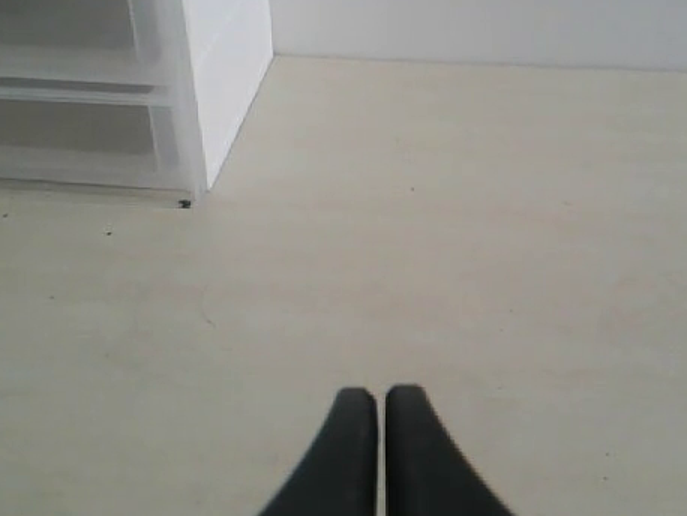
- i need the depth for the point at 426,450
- About 0.093 m from the camera.
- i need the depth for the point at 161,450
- About 0.326 m from the camera.
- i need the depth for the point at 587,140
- About 0.543 m from the camera.
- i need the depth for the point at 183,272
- About 0.425 m from the camera.
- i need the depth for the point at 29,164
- About 0.489 m from the camera.
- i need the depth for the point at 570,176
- About 0.503 m from the camera.
